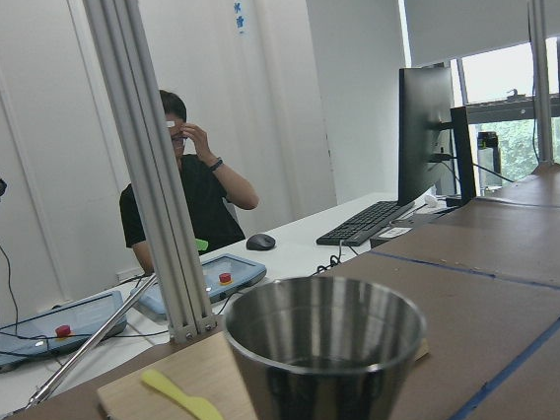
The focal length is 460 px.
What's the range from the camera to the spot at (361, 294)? around 13.2 centimetres
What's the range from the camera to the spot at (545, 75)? around 128.9 centimetres
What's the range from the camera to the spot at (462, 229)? around 96.5 centimetres
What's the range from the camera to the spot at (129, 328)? around 100.4 centimetres
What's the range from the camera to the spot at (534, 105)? around 132.1 centimetres
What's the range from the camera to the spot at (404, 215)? around 148.3 centimetres
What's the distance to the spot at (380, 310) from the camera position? around 12.9 centimetres
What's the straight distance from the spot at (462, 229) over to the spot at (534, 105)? around 60.3 centimetres
